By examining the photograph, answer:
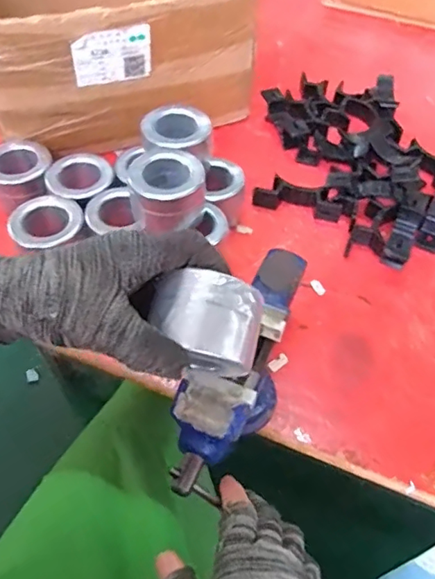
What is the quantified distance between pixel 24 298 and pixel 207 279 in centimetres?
10.2

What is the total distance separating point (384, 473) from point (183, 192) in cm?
29.1

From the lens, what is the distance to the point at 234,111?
68.4 centimetres

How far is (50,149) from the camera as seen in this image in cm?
61.8

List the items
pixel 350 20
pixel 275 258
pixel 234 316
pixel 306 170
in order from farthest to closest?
pixel 350 20 > pixel 306 170 > pixel 275 258 > pixel 234 316

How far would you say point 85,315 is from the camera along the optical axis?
286 millimetres

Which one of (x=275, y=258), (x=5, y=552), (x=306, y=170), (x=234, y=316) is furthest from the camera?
(x=306, y=170)

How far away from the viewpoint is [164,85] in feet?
1.981

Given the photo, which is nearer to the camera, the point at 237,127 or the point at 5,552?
the point at 5,552

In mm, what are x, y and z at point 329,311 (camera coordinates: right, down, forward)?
(113, 22, 515)

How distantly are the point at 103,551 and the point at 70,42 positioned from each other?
1.632 ft

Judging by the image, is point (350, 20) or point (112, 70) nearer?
point (112, 70)

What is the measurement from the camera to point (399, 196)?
22.34 inches

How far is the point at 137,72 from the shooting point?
1.887 feet

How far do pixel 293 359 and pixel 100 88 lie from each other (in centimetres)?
36.0

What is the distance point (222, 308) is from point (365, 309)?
25.0 centimetres

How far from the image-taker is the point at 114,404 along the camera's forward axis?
0.646m

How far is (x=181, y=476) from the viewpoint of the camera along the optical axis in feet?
1.157

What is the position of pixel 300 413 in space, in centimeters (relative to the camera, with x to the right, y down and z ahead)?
(7.3, 10.8, 45.3)

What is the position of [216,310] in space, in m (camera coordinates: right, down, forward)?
(0.000, 0.012, 0.312)

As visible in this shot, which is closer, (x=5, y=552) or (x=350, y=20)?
(x=5, y=552)

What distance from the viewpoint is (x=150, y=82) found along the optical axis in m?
0.593

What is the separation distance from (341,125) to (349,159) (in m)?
0.080
